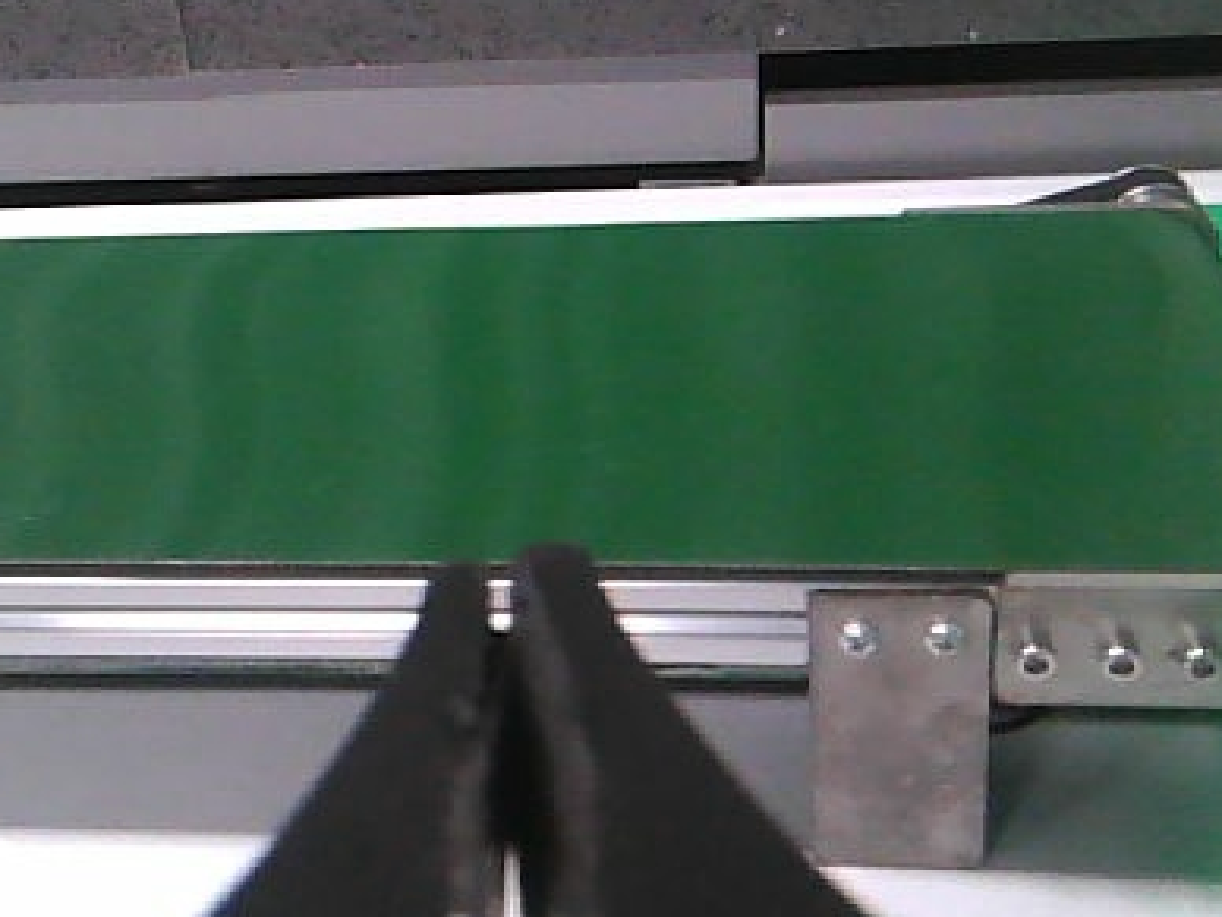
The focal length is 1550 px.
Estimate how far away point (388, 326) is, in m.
0.388
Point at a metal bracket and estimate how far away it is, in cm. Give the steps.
Location: (899, 657)
Edges: (814, 727), (987, 727)
Span in pixels = 987 − 814 = 173 px
Real span ≈ 3.2 cm
Depth = focal length × real span / span in pixels = 1550 × 3.2 / 173 = 28.7 cm
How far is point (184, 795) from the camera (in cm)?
35.1
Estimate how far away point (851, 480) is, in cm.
31.6
